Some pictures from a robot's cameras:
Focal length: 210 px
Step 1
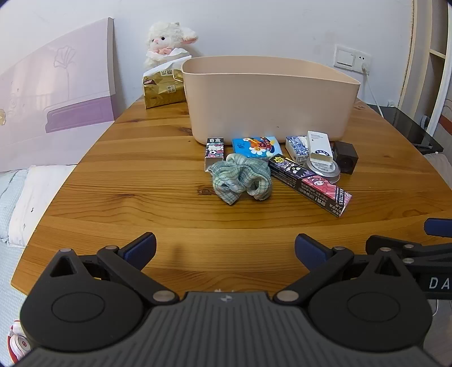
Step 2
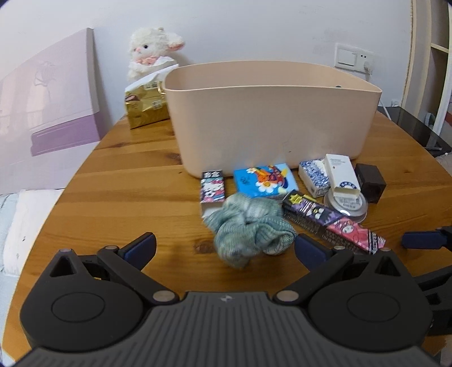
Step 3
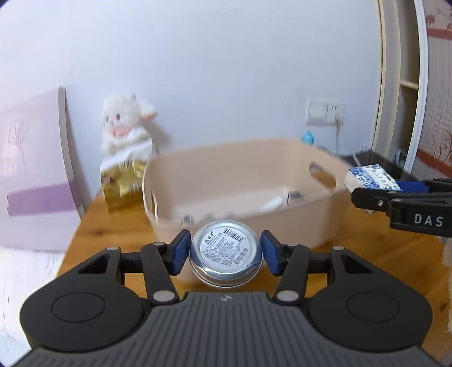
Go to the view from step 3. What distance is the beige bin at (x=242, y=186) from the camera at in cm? 42.1
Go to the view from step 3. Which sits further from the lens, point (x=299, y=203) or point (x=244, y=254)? point (x=299, y=203)
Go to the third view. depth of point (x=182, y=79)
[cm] 53.9
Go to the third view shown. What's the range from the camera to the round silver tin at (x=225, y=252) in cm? 13.0
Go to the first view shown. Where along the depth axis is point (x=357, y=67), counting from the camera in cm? 59.5
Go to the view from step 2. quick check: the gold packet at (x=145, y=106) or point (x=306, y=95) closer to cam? point (x=306, y=95)
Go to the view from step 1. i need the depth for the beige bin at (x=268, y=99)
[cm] 26.1
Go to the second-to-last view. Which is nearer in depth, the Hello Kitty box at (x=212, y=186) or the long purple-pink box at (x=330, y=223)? long purple-pink box
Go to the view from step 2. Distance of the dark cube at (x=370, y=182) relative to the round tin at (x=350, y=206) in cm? 4.5
